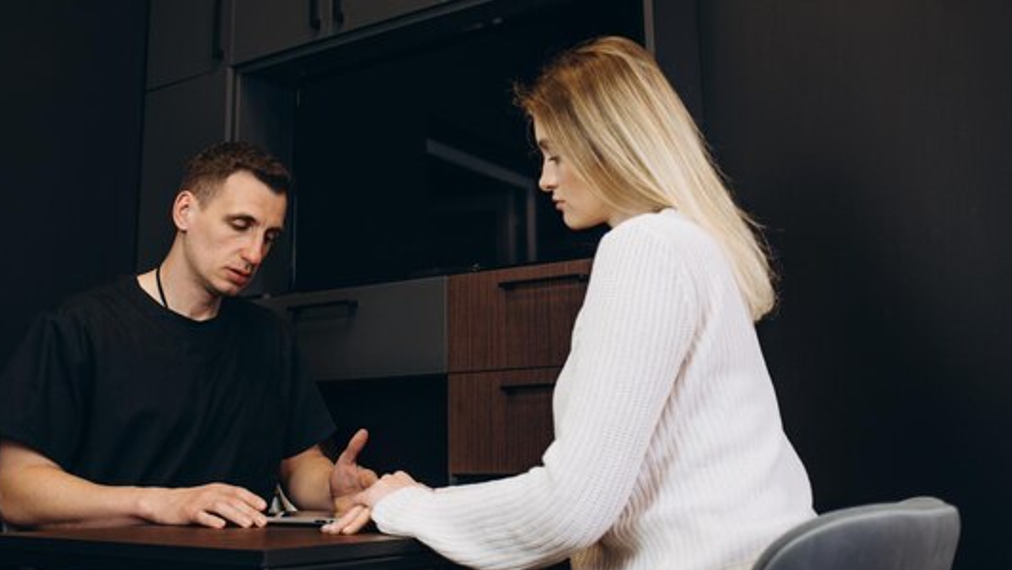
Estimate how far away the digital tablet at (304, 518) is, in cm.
136.7
